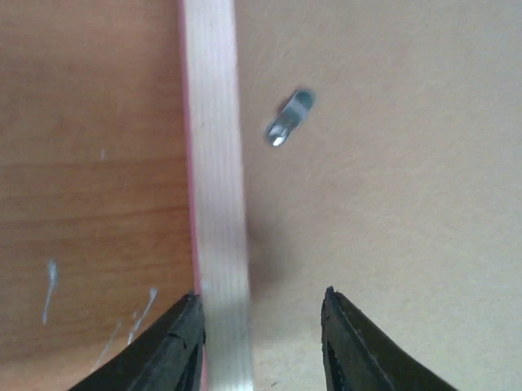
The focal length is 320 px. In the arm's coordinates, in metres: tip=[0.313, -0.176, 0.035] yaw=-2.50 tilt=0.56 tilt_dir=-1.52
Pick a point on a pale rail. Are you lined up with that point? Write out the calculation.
Pale rail: pixel (215, 204)
Where the gripper would land: (256, 307)
Error right in the picture ≈ -0.013 m
Error up in the picture ≈ 0.033 m
Picture right, in the arm's axes = (cos(yaw), sin(yaw)) = (cos(-2.50), sin(-2.50)) = (-0.801, -0.598)
Picture up, in the arm's axes = (-sin(yaw), cos(yaw)) = (0.598, -0.801)
Move = error right * picture right + error up * picture up = -0.013 * (-0.801, -0.598) + 0.033 * (0.598, -0.801) = (0.030, -0.019) m
Target = tip + move = (0.313, -0.176) + (0.030, -0.019) = (0.343, -0.195) m
Length of the move = sqrt(0.030^2 + (-0.019)^2) = 0.036 m
Lined up (within 0.02 m)? 0.036 >= 0.02, so no
